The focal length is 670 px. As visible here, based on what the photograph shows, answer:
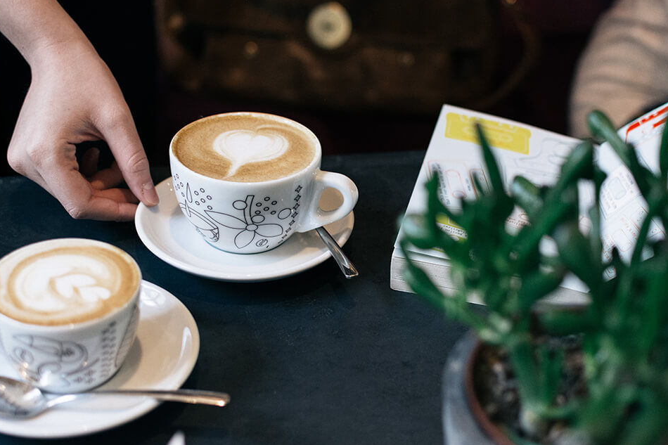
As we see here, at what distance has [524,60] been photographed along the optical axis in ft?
5.24

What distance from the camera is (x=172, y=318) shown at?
1.82 feet

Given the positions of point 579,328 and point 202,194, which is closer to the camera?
point 579,328

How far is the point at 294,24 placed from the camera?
1480 mm

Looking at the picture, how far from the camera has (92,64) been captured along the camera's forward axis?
0.71 meters

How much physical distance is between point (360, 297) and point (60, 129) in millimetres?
345

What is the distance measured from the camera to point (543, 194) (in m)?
0.37

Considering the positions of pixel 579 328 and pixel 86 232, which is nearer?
pixel 579 328

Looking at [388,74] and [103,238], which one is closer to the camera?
[103,238]

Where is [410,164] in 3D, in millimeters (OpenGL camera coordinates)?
(96, 73, -843)

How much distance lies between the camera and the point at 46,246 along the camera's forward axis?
0.50 meters

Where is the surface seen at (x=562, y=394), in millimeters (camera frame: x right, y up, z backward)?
(129, -97, -378)

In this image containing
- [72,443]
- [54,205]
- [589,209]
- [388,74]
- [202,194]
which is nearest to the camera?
[589,209]

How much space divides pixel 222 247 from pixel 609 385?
430 mm

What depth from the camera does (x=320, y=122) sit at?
1579 millimetres

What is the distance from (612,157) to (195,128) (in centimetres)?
45

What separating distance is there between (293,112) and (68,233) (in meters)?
0.96

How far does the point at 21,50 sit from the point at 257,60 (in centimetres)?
81

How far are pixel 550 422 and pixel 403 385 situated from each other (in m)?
0.19

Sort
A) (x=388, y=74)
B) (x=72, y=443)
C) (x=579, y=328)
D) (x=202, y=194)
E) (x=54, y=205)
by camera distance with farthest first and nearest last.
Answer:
(x=388, y=74) > (x=54, y=205) > (x=202, y=194) > (x=72, y=443) > (x=579, y=328)

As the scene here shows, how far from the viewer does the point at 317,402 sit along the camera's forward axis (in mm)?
522

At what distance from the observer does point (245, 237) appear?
0.63m

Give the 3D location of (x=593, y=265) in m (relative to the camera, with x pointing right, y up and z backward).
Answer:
(0.12, -0.02, -0.30)
